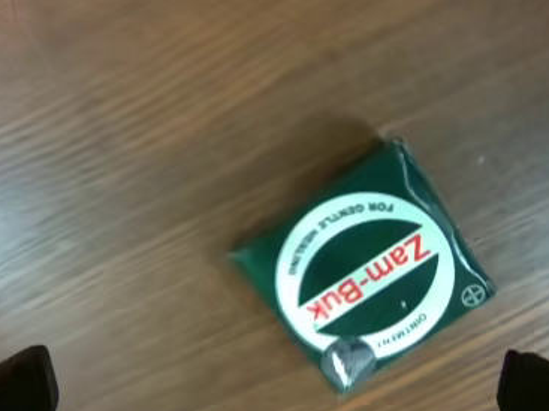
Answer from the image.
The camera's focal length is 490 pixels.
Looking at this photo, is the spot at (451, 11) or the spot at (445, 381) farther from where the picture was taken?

the spot at (445, 381)

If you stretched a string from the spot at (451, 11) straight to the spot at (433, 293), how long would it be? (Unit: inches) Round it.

4 inches

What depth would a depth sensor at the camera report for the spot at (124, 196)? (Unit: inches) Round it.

7 inches

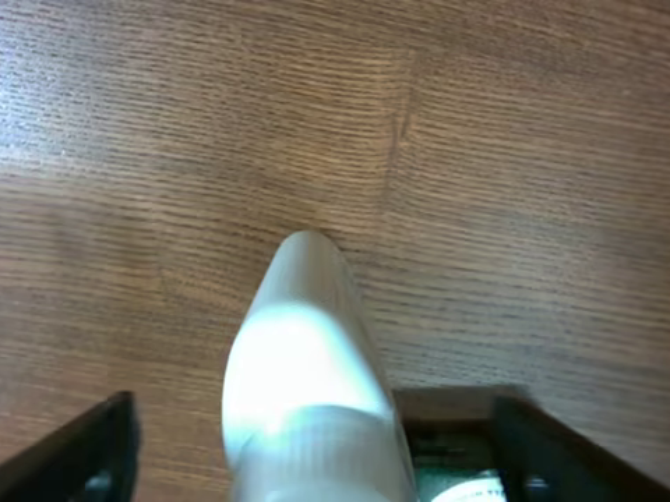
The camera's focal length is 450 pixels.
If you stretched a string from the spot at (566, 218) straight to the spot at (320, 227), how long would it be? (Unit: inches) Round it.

4 inches

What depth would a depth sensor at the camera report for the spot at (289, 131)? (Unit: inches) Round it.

6 inches

